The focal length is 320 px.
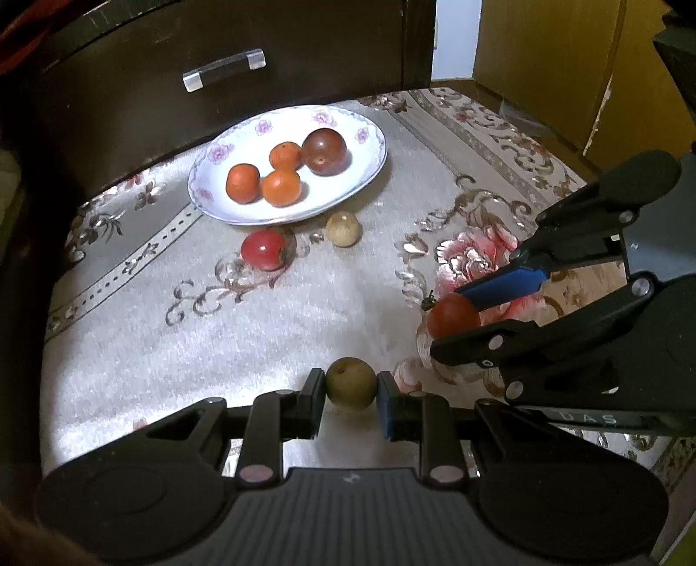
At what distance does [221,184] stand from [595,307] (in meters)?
0.301

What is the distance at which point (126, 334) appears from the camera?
0.212 m

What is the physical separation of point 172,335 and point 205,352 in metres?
0.033

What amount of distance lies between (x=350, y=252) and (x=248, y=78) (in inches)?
9.88

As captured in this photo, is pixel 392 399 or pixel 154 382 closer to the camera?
pixel 392 399

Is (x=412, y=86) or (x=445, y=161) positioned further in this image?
(x=412, y=86)

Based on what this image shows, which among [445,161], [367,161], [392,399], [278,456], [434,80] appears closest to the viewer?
[278,456]

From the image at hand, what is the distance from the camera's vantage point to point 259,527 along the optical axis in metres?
0.043

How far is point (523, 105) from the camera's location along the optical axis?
26.17 inches

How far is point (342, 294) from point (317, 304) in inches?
0.74

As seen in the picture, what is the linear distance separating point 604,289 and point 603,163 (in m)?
0.582

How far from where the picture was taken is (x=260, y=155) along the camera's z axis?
11.87 inches

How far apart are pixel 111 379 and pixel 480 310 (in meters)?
0.258

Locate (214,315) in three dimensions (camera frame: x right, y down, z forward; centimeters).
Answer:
(-9.7, 1.0, 21.8)

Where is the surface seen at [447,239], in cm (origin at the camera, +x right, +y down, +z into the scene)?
(7.6, -4.8, 24.0)

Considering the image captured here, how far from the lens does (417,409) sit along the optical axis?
0.106 metres

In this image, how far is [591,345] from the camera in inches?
3.28

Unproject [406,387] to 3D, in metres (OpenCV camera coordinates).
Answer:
(0.033, 0.051, 0.185)

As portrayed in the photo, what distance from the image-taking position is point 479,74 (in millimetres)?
744

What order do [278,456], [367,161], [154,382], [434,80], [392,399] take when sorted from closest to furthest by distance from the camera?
1. [278,456]
2. [392,399]
3. [154,382]
4. [367,161]
5. [434,80]

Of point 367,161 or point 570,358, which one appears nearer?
point 570,358

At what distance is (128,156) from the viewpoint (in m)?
0.294

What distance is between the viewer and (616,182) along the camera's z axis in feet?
0.346
